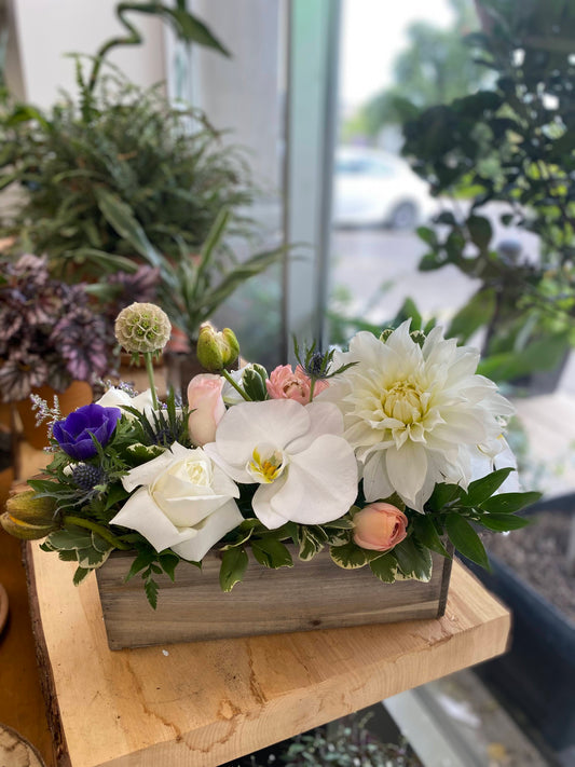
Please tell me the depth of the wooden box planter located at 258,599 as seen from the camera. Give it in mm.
About 723 mm.
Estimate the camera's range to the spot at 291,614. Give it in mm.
Somewhere near 737 mm.
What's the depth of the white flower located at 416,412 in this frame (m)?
0.652 m or so.
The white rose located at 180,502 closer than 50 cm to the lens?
no
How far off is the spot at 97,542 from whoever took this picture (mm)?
Its depth is about 663 mm.
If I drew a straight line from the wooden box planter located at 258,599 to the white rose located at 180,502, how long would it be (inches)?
The distance is about 5.6 in.
